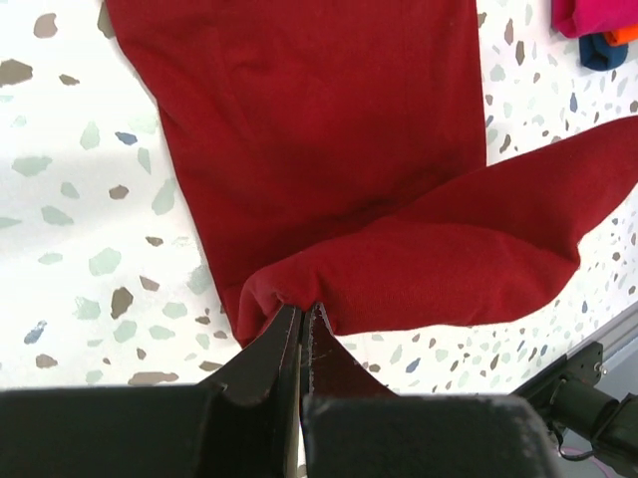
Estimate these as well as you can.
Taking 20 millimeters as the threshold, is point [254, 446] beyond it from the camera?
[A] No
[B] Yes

[B] Yes

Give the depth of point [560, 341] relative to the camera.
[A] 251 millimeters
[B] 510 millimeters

[B] 510 millimeters

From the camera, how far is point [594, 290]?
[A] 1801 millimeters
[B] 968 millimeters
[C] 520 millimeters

[C] 520 millimeters

